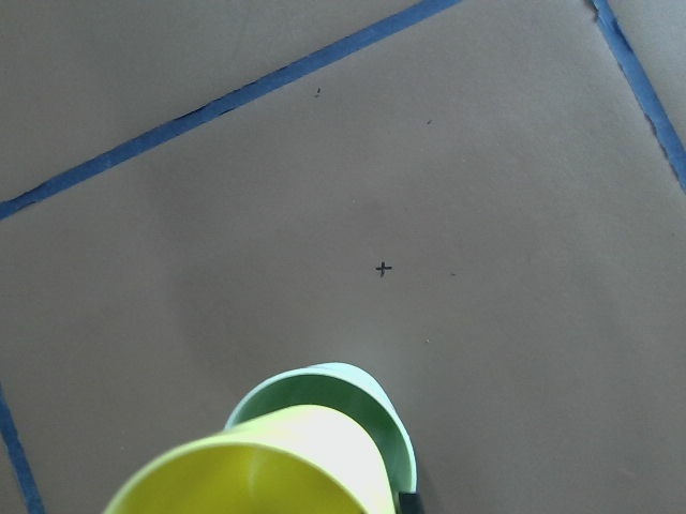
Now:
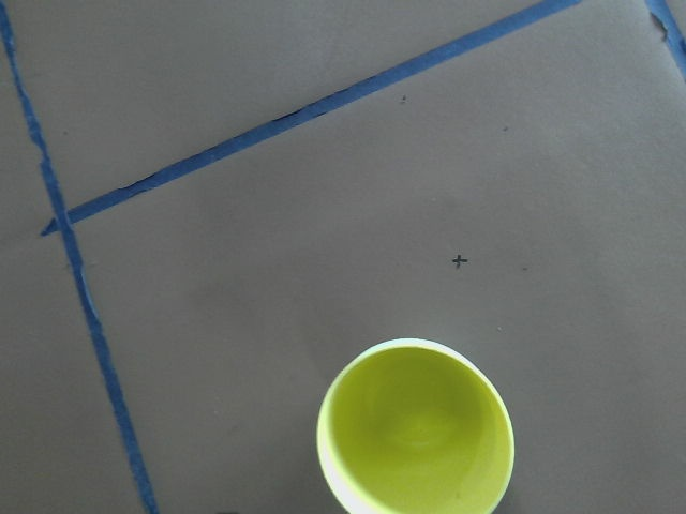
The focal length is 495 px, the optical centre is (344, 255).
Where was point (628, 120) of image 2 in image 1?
[559, 109]
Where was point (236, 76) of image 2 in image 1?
[132, 70]
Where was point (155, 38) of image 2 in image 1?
[41, 29]
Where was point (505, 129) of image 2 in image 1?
[428, 122]
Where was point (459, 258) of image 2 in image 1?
[383, 266]
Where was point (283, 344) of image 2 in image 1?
[194, 368]
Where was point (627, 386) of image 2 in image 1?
[566, 398]
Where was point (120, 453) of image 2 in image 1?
[17, 498]
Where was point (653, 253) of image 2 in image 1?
[589, 252]
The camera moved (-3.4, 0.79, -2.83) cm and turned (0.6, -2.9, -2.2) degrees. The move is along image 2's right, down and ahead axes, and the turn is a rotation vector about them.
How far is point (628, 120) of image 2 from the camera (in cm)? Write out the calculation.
Same point in image 1: (559, 109)
Lens distortion: small
Corrected for the turn = (559, 109) rotated by (-0.6, 2.9, 2.2) degrees = (594, 120)
Parallax in x = 594 - 628 = -34 px
Pixels from centre = 594 - 344 = 250 px
Depth = (focal length × move right - pixels from centre × move ahead) / parallax = (495 × (-3.4) - 250 × (-2.83)) / (-34) = (-1683 - (-707.5)) / (-34) = -975.5 / (-34) = 28.7 cm
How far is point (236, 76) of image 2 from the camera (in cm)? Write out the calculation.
Same point in image 1: (132, 70)
Lens distortion: small
Corrected for the turn = (132, 70) rotated by (-0.6, 2.9, 2.2) degrees = (169, 72)
Parallax in x = 169 - 236 = -67 px
Pixels from centre = 169 - 344 = -175 px
Depth = (focal length × move right - pixels from centre × move ahead) / parallax = (495 × (-3.4) - (-175) × (-2.83)) / (-67) = (-1683 - 495.25) / (-67) = -2178.25 / (-67) = 32.5 cm
